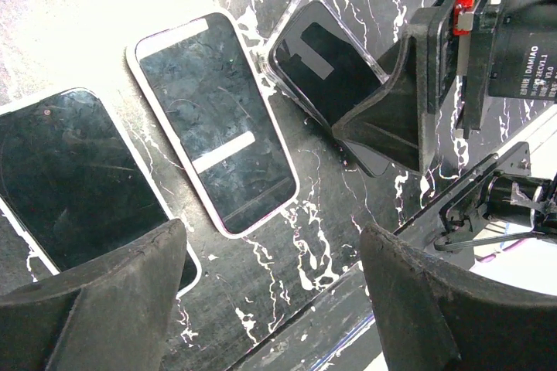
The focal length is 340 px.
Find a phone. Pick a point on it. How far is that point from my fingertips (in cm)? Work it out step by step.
Where the fingertips would meet: pixel (271, 228), depth ≈ 14.9 cm
Phone: pixel (190, 63), depth ≈ 21.3 cm
Ahead = object depth − fingertip depth = 21.3 − 14.9 = 6.4 cm
Right of the fingertips ≈ -5.3 cm
Down from the fingertips ≈ -9.8 cm
Straight-line distance = √(ahead² + right² + down²) = √(6.4² + (-5.3)² + (-9.8)²) = 12.8 cm
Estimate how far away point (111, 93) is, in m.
0.20
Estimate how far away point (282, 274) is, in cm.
29.3
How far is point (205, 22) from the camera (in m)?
0.21
